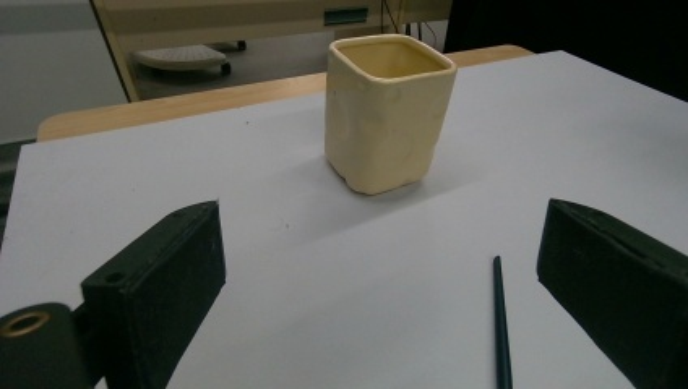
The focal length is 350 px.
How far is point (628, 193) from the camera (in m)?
0.338
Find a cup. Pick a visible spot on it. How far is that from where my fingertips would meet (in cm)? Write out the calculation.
Where the fingertips would meet: at (374, 217), depth ≈ 11.4 cm
Cup: at (388, 112), depth ≈ 24.6 cm
Ahead = object depth - fingertip depth = 24.6 - 11.4 = 13.2 cm
Right of the fingertips ≈ 2.1 cm
Down from the fingertips ≈ -6.5 cm
Straight-line distance = √(ahead² + right² + down²) = √(13.2² + 2.1² + (-6.5)²) = 14.9 cm
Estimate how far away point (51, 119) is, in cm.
40.9
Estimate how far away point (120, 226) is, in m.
0.268
